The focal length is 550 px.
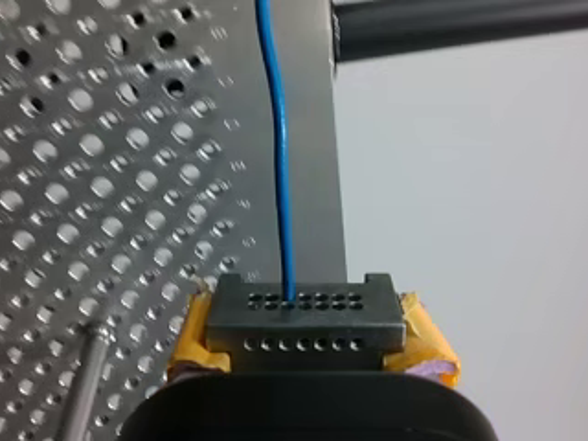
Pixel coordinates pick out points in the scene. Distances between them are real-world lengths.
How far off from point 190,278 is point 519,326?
966mm

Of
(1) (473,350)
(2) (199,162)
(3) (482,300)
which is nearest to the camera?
(2) (199,162)

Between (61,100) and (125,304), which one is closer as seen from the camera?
(61,100)

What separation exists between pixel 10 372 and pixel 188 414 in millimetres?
244

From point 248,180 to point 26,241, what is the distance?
10.7cm

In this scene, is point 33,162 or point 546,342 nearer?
point 33,162

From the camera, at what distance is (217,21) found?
0.786ft

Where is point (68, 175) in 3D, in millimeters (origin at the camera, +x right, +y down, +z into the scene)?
(-101, -20, 251)

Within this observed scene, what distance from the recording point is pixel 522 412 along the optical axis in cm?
119.5

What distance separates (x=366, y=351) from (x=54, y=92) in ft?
0.621

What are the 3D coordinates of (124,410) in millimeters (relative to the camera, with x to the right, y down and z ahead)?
(-92, 103, 298)

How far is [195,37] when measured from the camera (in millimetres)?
240

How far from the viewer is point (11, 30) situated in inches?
8.95

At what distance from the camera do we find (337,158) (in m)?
0.270

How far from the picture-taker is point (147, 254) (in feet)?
0.886

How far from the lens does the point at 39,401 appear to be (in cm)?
28.7

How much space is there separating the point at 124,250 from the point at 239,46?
110 mm

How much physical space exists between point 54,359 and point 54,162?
0.103 m

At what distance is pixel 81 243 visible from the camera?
262mm

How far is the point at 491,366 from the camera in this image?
1.125m

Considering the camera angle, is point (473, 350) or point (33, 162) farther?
point (473, 350)

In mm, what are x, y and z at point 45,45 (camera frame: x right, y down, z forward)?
(-103, -72, 231)

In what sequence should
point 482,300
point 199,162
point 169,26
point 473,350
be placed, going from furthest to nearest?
point 473,350 > point 482,300 > point 199,162 > point 169,26
